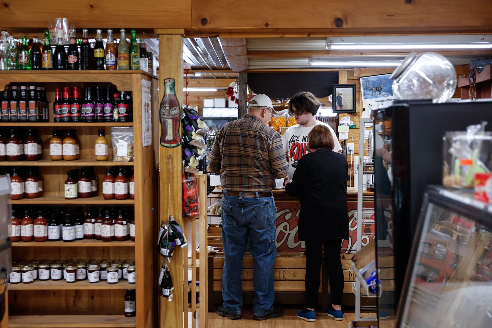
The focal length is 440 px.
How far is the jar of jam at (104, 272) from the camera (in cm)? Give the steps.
Endpoints: (104, 262), (102, 280)
Physical size ≈ 12.8 cm
Size in pixels = √((104 − 102)² + (280 − 262)²) = 18 px
Distance from the camera = focal length × physical size / size in pixels = 440 × 12.8 / 18 = 312.9 cm
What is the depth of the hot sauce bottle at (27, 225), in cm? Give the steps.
Endpoints: (27, 209), (27, 241)
Physical size ≈ 22.3 cm
Size in pixels = 241 − 209 = 32 px
Distance from the camera = focal length × physical size / size in pixels = 440 × 22.3 / 32 = 306.6 cm
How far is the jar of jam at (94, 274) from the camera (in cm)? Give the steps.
Endpoints: (93, 264), (93, 282)
Physical size ≈ 13.2 cm
Size in pixels = 282 − 264 = 18 px
Distance from the camera = focal length × physical size / size in pixels = 440 × 13.2 / 18 = 322.7 cm
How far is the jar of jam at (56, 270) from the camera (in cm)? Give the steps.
Endpoints: (56, 263), (56, 280)
Physical size ≈ 12.3 cm
Size in pixels = 280 − 263 = 17 px
Distance from the camera = focal length × physical size / size in pixels = 440 × 12.3 / 17 = 318.4 cm
